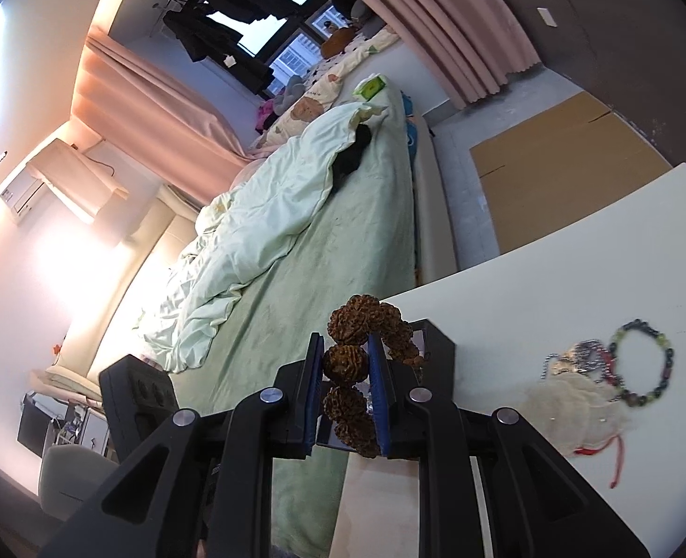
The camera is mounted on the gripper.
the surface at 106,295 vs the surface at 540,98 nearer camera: The surface at 540,98
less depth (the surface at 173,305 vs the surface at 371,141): The surface at 371,141
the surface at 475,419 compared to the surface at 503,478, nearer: The surface at 503,478
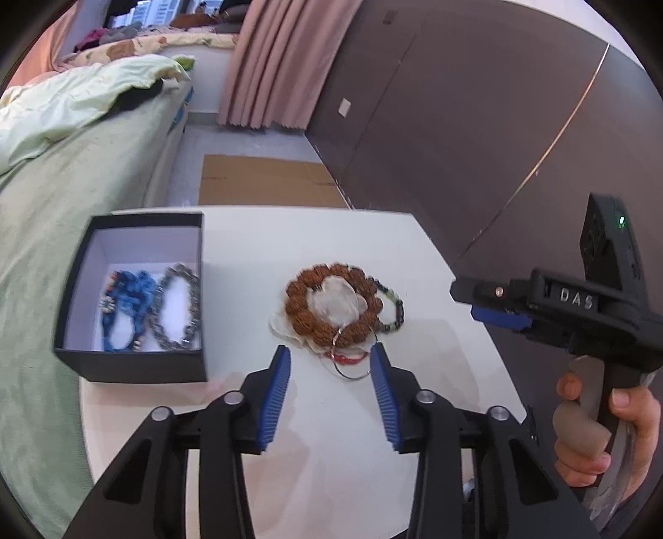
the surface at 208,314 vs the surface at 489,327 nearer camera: The surface at 208,314
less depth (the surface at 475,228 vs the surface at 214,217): The surface at 214,217
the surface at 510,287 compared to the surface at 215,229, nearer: The surface at 510,287
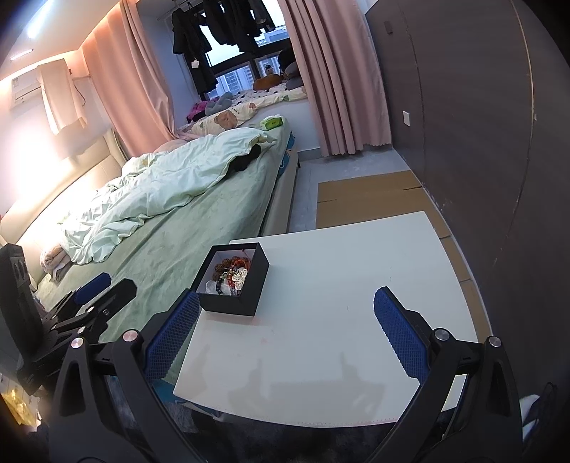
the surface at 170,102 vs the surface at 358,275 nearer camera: The surface at 358,275
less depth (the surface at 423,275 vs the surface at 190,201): The surface at 423,275
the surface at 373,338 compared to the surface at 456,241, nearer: The surface at 373,338
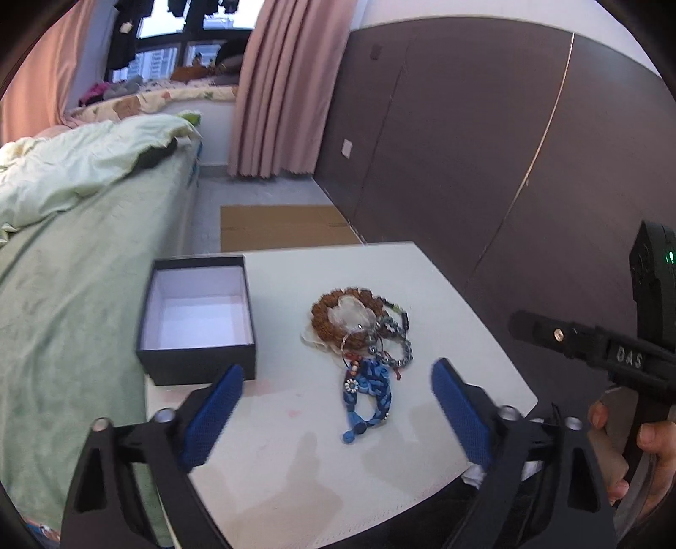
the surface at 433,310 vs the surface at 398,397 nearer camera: The surface at 398,397
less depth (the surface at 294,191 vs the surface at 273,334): The surface at 273,334
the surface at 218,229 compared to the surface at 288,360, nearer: The surface at 288,360
